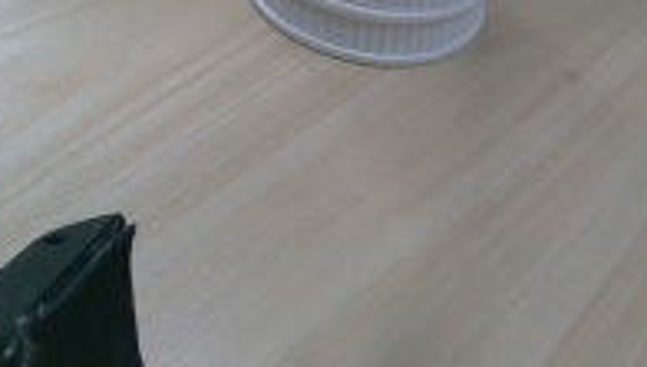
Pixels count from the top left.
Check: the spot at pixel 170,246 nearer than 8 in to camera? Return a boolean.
True
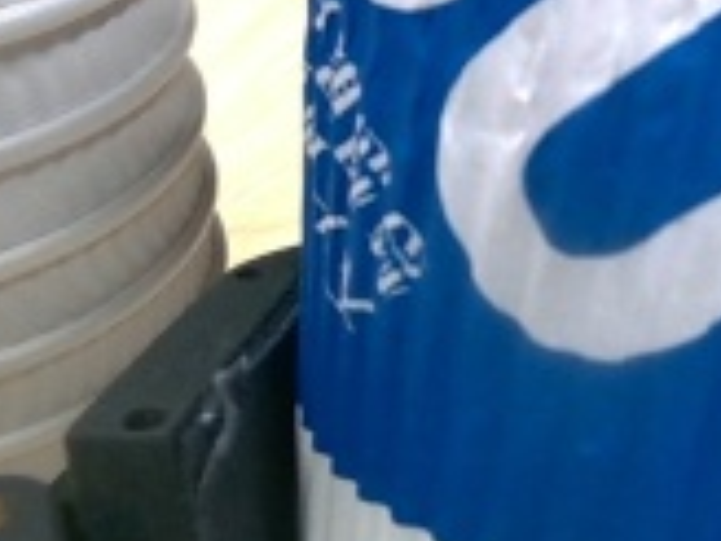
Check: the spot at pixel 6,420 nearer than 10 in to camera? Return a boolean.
True
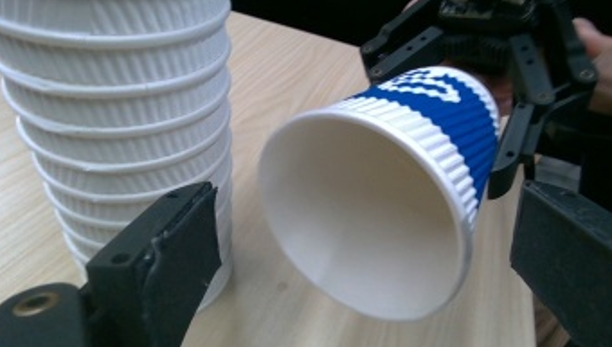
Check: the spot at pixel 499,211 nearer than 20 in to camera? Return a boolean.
True
